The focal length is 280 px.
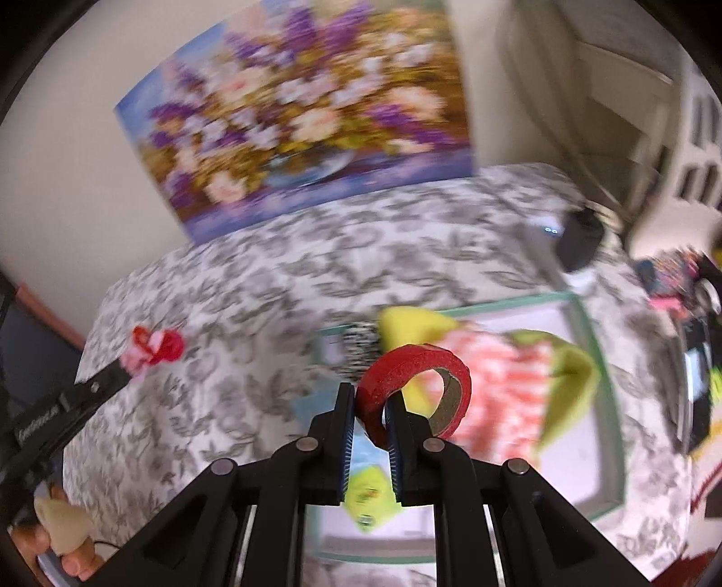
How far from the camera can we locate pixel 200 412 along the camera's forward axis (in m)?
0.31

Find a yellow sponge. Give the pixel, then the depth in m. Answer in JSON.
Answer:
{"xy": [413, 325], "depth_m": 0.239}

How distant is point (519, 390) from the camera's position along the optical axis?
0.20 m

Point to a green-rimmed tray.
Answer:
(605,389)

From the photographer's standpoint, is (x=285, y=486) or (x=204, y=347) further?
(x=204, y=347)

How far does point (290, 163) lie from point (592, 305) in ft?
1.62

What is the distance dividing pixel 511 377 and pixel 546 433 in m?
0.06

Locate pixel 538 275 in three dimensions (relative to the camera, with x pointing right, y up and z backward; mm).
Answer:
(215, 53, -294)

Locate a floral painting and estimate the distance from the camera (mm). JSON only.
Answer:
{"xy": [298, 122], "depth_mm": 347}

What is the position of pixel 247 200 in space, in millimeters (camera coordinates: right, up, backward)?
(-222, 221, -453)

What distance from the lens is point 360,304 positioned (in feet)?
1.10

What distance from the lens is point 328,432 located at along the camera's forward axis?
0.297 feet

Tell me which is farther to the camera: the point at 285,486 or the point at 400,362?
the point at 400,362

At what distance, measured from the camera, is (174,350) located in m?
0.16

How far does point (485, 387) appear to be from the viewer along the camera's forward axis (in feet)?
0.61

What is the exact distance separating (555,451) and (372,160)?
46.9 cm

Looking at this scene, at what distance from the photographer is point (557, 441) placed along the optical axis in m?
0.20

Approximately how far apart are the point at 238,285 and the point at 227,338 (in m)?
0.09

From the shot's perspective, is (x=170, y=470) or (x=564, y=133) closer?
(x=170, y=470)

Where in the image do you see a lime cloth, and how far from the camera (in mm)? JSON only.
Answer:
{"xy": [573, 384], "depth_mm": 186}

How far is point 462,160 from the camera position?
0.39m
